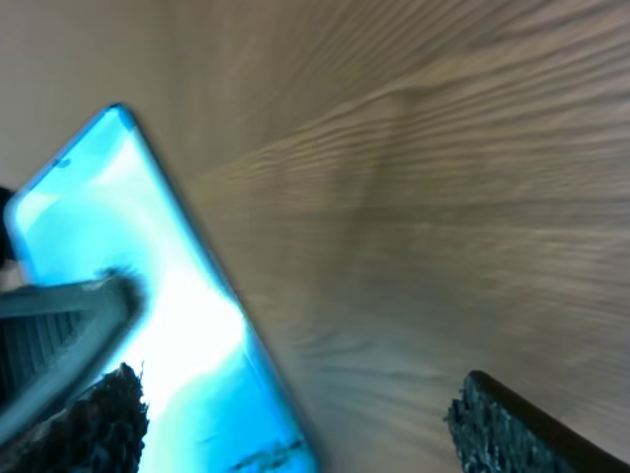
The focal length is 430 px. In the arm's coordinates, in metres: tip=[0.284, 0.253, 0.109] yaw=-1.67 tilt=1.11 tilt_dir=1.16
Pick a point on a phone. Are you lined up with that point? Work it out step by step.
Phone: at (97, 218)
Spot straight below the gripper: (619, 309)
Gap right in the image ≈ -0.085 m
Gap up in the image ≈ 0.032 m
Image right, in the arm's axes = (cos(yaw), sin(yaw)) = (cos(-1.67), sin(-1.67)) = (-0.099, -0.995)
Image up, in the arm's axes = (-sin(yaw), cos(yaw)) = (0.995, -0.099)
Move = gap right * image right + gap up * image up = -0.085 * (-0.099, -0.995) + 0.032 * (0.995, -0.099) = (0.040, 0.081) m
New position = tip + move = (0.284, 0.253) + (0.040, 0.081) = (0.324, 0.334) m
Distance to move = sqrt(0.040^2 + 0.081^2) = 0.090 m
Lined up (within 0.02 m)? 0.090 >= 0.02, so no
